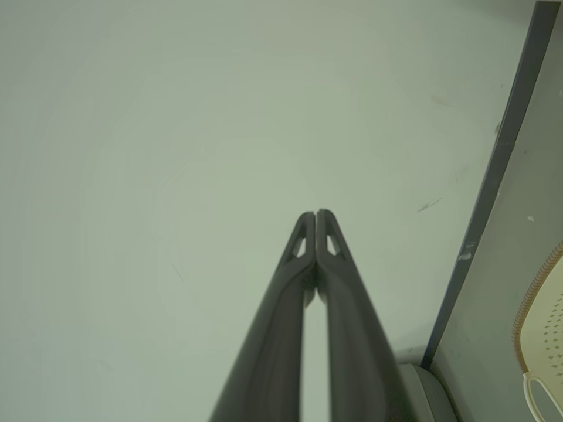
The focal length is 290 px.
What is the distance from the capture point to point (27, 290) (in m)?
0.703

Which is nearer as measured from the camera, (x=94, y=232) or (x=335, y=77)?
(x=335, y=77)

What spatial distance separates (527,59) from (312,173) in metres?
0.444

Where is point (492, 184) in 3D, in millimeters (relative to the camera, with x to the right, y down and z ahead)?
(482, -60, 629)

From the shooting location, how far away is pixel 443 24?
1.455ft

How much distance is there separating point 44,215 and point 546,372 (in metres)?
0.923

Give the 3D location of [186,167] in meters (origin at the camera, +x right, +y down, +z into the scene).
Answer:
(-0.183, -0.086, 0.579)

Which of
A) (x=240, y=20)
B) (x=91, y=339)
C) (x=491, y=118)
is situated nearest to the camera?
(x=240, y=20)

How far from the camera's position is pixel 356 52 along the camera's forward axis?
0.465m

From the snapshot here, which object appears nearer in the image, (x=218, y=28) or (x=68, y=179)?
(x=218, y=28)

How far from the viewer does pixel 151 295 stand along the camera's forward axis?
2.486ft

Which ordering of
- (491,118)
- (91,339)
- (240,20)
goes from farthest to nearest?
(91,339), (491,118), (240,20)

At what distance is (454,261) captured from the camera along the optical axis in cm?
83.4

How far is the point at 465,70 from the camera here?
491mm

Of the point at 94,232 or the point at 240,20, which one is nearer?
the point at 240,20

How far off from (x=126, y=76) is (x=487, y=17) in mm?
587

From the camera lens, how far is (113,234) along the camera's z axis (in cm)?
64.9

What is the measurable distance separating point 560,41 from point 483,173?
292 millimetres

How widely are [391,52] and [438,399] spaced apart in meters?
1.118

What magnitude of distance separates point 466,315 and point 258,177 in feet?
2.365

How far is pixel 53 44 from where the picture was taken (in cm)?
42.8

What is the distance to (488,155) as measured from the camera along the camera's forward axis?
24.00 inches

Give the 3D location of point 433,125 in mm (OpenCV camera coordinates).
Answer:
(302, -172, 557)
